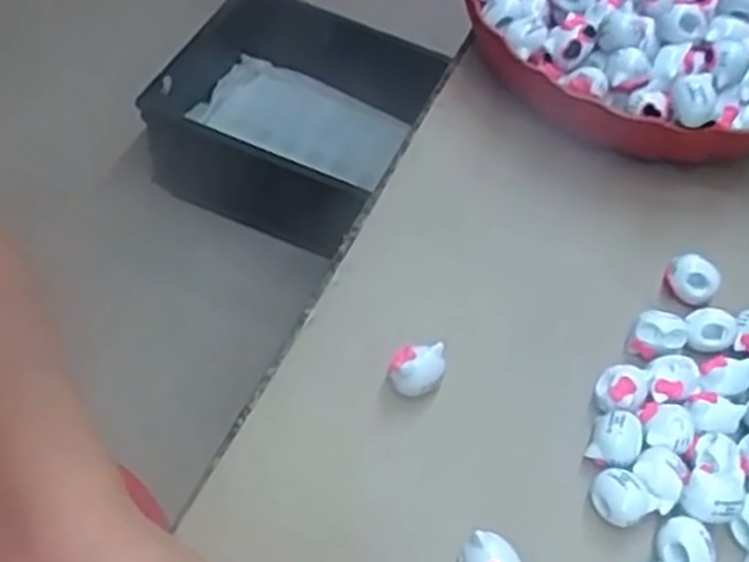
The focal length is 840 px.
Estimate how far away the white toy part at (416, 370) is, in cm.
37.6
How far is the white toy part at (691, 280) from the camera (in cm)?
42.3
